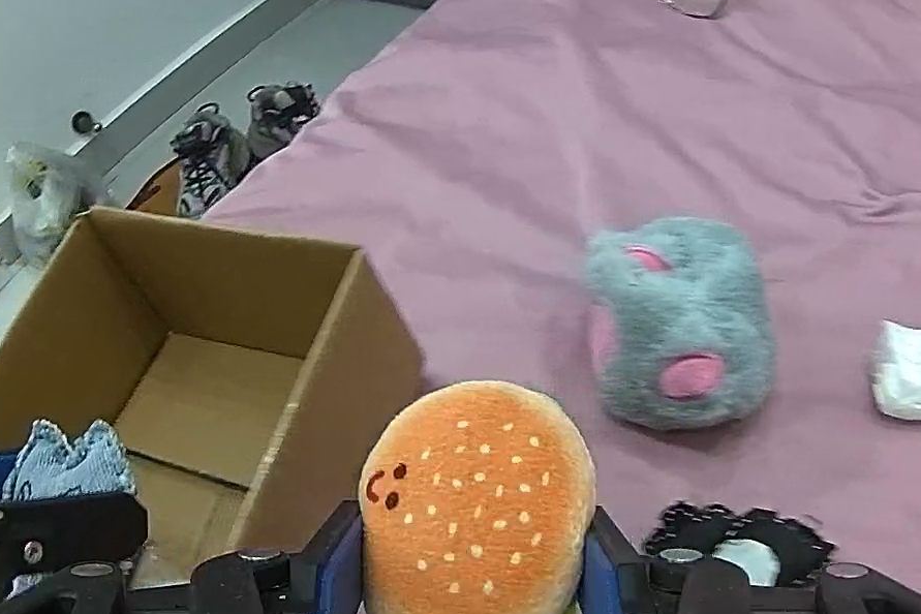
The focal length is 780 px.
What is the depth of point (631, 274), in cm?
29.4
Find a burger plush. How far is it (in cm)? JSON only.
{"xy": [477, 548], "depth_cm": 12.0}
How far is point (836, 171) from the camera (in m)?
0.382
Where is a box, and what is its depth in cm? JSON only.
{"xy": [203, 315], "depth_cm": 36.2}
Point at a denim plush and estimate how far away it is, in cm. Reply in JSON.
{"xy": [68, 476], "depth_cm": 18.4}
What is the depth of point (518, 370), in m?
0.347
